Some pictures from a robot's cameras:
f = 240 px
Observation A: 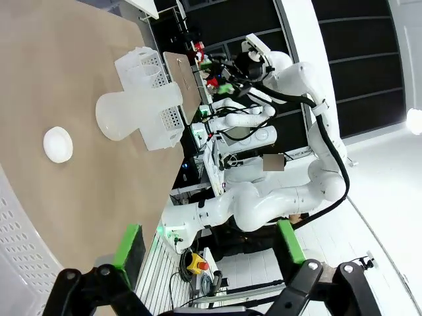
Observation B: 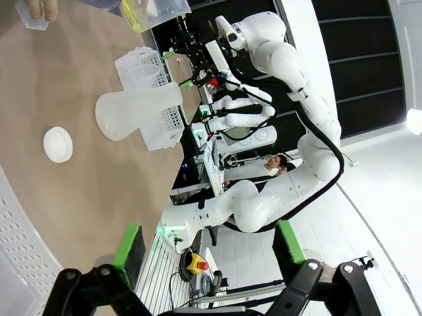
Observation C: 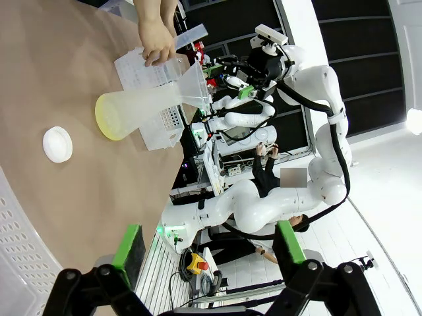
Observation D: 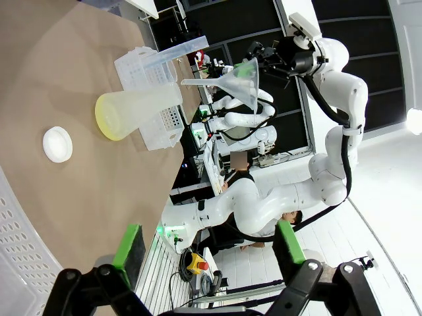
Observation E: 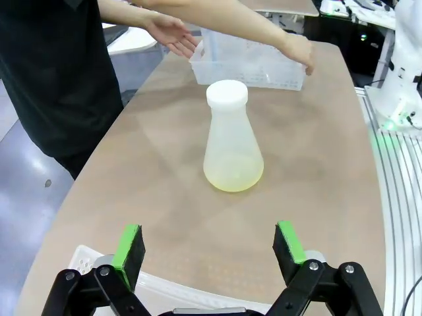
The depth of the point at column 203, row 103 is 22 inches.
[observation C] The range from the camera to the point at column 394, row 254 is 75 inches.
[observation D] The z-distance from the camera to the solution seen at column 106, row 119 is 17 inches.
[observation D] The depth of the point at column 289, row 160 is 190 inches.
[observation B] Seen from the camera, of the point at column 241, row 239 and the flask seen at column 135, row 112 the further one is the point at column 241, row 239.
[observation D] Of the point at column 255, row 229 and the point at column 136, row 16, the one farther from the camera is the point at column 136, row 16.
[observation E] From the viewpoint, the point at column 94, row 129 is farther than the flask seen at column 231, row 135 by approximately 9 inches.
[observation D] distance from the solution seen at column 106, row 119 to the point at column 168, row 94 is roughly 5 inches
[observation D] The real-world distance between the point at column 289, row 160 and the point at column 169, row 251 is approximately 171 inches.
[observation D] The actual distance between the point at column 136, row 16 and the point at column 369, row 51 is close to 167 inches.
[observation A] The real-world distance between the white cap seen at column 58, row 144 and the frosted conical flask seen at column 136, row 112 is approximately 7 inches.
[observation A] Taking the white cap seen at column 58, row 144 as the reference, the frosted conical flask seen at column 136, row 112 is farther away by 5 inches.
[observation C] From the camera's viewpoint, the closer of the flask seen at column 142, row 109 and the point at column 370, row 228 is the flask seen at column 142, row 109.
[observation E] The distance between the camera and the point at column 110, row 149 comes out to 20 inches.
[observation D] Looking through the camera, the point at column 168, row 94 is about 17 inches away.
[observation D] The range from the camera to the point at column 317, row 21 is 133 inches.
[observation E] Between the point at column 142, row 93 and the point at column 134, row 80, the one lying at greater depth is the point at column 134, row 80.
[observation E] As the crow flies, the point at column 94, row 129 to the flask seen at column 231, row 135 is 15 inches.
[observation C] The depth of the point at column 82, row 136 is 15 inches.
